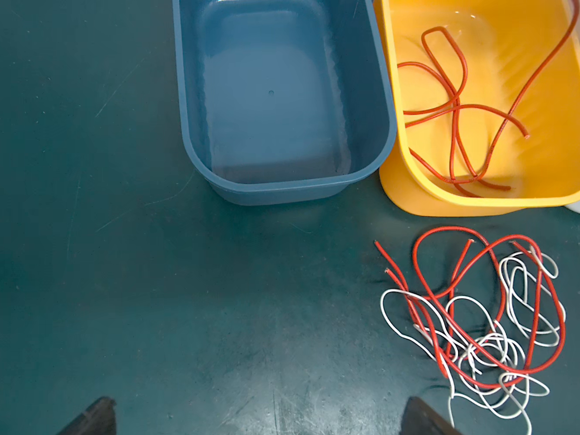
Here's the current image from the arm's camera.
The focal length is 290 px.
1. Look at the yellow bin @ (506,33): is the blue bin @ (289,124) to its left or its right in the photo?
left
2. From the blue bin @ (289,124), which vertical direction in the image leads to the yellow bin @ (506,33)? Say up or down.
up
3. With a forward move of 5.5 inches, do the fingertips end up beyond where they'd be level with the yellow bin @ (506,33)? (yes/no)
no
